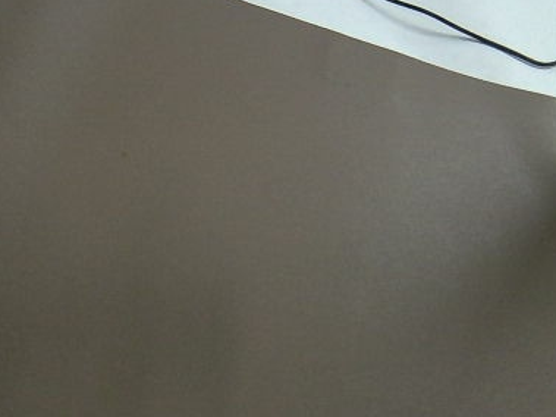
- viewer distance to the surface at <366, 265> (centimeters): 31.0
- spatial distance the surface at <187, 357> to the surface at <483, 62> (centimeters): 39.2
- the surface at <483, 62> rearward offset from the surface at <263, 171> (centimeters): 23.5
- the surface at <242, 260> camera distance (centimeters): 29.6
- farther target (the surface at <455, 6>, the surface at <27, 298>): surface at <455, 6>
